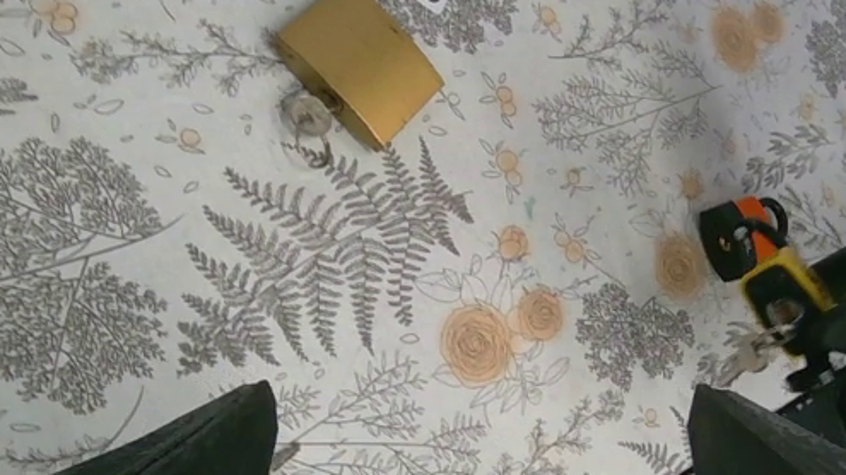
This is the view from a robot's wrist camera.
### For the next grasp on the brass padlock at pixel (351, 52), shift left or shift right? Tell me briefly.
It's left for the brass padlock at pixel (351, 52).

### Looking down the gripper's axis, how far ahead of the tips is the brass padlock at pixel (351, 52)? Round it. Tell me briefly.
22 cm ahead.

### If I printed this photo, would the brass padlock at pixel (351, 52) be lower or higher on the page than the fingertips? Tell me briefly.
The brass padlock at pixel (351, 52) is higher in the photo.

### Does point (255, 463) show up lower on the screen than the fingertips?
Yes.

